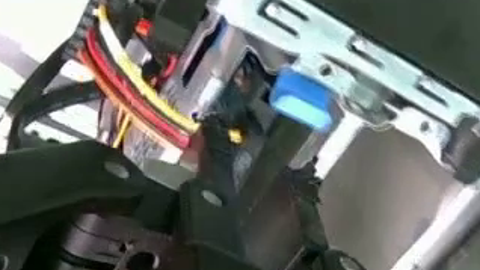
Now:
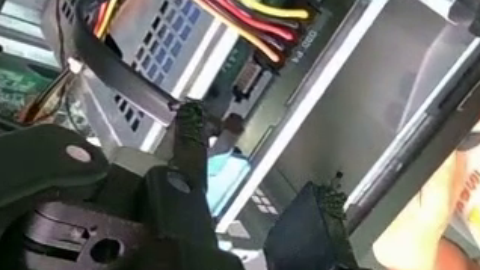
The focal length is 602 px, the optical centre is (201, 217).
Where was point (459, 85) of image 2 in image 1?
[455, 238]
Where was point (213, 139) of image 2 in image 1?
hidden
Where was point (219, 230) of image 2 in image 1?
out of view
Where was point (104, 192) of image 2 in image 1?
on the gripper
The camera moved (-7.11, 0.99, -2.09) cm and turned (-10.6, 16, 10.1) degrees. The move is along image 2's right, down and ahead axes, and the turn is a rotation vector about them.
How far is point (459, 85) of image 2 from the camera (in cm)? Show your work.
Same point in image 1: (455, 238)
Lens distortion: small
With the camera's turn undone = (455, 238) rotated by (10.6, -16, -10.1) degrees = (267, 100)
Shift in x = 267 - 459 = -192 px
Pixels from centre = 267 - 201 = 66 px
Depth = (focal length * move right - pixels from centre * move ahead) / shift = (602 * (-7.11) - 66 * (-2.09)) / (-192) = (-4280.22 - (-137.94)) / (-192) = -4142.28 / (-192) = 21.6 cm
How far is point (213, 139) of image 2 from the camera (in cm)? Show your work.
Same point in image 1: hidden, so can't triangulate
Depth: about 20.0 cm
